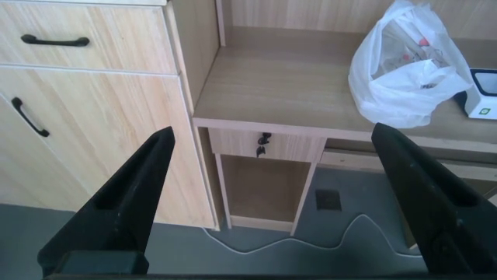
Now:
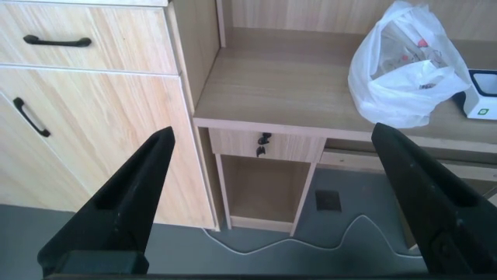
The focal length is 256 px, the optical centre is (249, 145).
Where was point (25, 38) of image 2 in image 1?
[22, 37]
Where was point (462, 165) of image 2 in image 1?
[463, 165]
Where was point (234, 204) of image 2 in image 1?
[234, 203]
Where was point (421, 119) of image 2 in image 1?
[422, 119]
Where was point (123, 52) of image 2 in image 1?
[121, 52]
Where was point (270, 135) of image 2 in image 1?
[270, 135]
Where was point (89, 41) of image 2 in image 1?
[87, 41]
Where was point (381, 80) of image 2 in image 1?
[382, 80]
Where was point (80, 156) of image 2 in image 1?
[79, 156]
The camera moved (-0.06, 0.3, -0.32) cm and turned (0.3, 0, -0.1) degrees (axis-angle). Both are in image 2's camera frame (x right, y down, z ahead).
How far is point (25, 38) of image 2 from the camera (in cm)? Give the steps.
Same point in image 1: (22, 37)
Lens distortion: small
Corrected for the turn = (22, 37) rotated by (-0.3, 0, 0.1) degrees = (23, 38)
Disparity in x = 23 - 25 = -2 px, too small to triangulate
Depth ≈ 44.1 cm
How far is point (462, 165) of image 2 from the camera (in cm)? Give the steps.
Same point in image 1: (463, 165)
Lens distortion: small
Corrected for the turn = (463, 165) rotated by (-0.3, 0, 0.1) degrees = (463, 167)
Disparity in y = 167 - 165 = 2 px, too small to triangulate
Depth ≈ 61.3 cm
